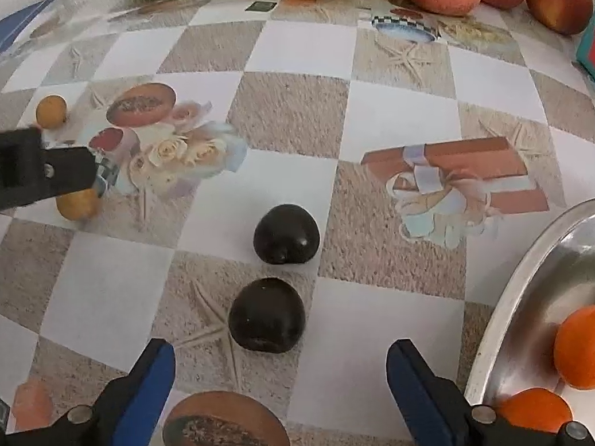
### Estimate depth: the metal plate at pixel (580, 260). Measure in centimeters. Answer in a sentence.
From the lens, the metal plate at pixel (580, 260) is about 11.9 centimeters away.

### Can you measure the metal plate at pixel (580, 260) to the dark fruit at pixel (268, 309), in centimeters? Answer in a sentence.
The real-world distance between the metal plate at pixel (580, 260) and the dark fruit at pixel (268, 309) is approximately 14.6 centimeters.

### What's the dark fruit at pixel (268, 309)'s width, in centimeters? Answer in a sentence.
The dark fruit at pixel (268, 309) measures 2.8 centimeters across.

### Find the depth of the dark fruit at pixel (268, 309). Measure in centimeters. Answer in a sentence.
The estimated depth of the dark fruit at pixel (268, 309) from the camera is 12.3 centimeters.

